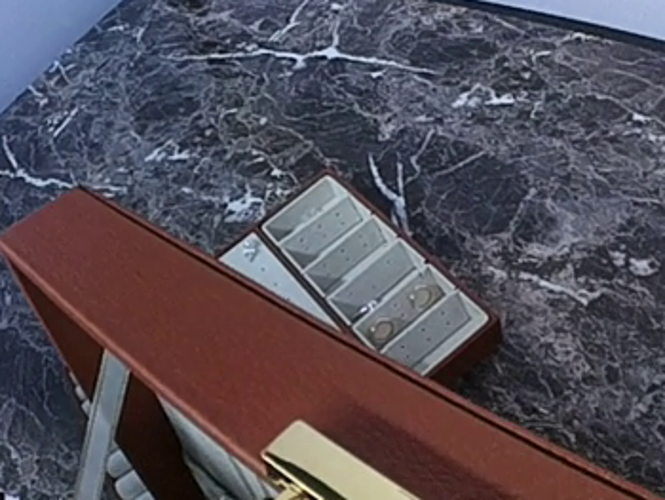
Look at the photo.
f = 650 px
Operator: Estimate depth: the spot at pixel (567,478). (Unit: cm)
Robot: About 8.1 centimetres from the camera.
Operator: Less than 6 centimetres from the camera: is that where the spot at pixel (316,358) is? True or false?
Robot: False
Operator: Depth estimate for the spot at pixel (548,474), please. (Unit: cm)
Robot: 8.2 centimetres from the camera.
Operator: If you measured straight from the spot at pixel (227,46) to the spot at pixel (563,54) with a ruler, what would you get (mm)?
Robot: 305 millimetres
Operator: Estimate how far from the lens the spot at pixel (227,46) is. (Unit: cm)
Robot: Depth: 57.7 centimetres.
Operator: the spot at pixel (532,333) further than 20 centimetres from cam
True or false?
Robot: True
